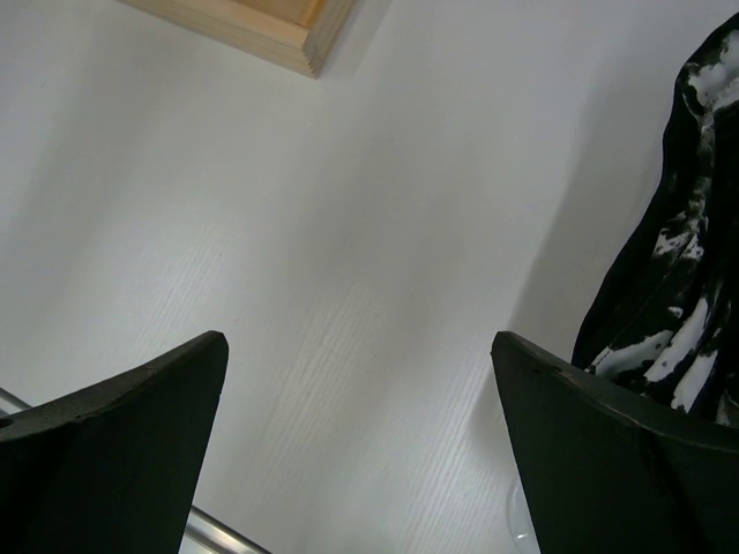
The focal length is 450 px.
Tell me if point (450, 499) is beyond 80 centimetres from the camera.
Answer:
Nope.
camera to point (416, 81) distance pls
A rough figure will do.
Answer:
40 centimetres.
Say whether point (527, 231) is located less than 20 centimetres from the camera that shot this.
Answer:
Nope.
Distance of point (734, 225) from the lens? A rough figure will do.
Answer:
23 centimetres.
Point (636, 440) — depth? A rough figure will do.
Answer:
7 centimetres.
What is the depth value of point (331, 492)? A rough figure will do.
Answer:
37 centimetres.
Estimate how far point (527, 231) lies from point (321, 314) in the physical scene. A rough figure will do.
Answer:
19 centimetres.
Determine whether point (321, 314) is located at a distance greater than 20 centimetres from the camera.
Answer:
Yep.
